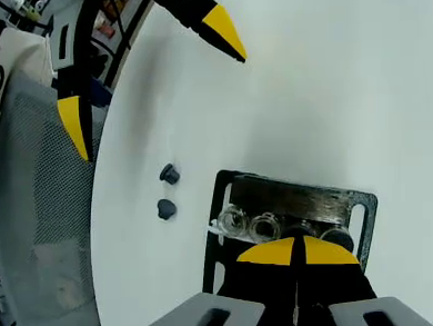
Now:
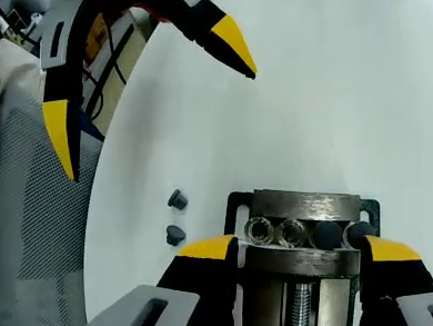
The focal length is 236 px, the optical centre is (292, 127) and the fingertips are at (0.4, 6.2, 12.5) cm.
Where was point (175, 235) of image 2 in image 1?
[166, 209]
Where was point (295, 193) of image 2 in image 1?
[279, 183]
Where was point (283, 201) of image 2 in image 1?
[264, 192]
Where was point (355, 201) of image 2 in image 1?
[343, 200]
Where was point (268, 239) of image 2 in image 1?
[241, 231]
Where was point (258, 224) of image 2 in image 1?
[234, 214]
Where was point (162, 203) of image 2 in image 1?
[157, 177]
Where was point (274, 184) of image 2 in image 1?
[269, 166]
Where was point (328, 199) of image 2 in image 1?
[312, 195]
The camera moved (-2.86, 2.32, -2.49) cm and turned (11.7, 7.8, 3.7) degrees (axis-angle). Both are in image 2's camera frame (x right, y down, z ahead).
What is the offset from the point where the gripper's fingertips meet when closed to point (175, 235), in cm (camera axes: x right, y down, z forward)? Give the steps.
Match in image 1: (166, 209)
Lens distortion: significant, but it mostly cancels in the depth
Without the rotation = (166, 209) rotated by (-11.7, -7.8, -3.7) degrees = (112, 291)
Parallax in x = 112 − 175 = -63 px
Pixels from centre = 112 − 292 = -180 px
Depth = (focal length × move right − pixels from centre × move ahead) / parallax = (236 × (-2.86) − (-180) × (-2.49)) / (-63) = (-674.96 − 448.2) / (-63) = -1123.16 / (-63) = 17.8 cm
Right of the camera ≈ -10.6 cm
Down from the camera ≈ 9.7 cm
Offset = (right, down, depth) − fingertips = (-10.6, 9.7, 17.8) − (0.4, 6.2, 12.5) = (-11.0, 3.5, 5.3) cm
If I closed now, would that point be between the fingertips? no
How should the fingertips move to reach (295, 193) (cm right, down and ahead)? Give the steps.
Match in image 1: (279, 183)
Lens distortion: small
Without the rotation = (279, 183) rotated by (-11.7, -7.8, -3.7) degrees = (250, 241)
Parallax in y = 241 − 193 = 48 px
Pixels from centre = 241 − 127 = 114 px
Depth = (focal length × move down − pixels from centre × move ahead) / parallax = (236 × 2.32 − 114 × (-2.49)) / 48 = (547.52 − (-283.86)) / 48 = 831.38 / 48 = 17.3 cm
Right of the camera = (x − centre x) × depth / focal length = (295 − 292) × 17.3 / 236 = 0.2 cm
Down from the camera = (y − centre y) × depth / focal length = (193 − 127) × 17.3 / 236 = 4.8 cm
Offset = (right, down, depth) − fingertips = (0.2, 4.8, 17.3) − (0.4, 6.2, 12.5) = (-0.2, -1.4, 4.8) cm
If I closed now, would that point be between the fingertips? no
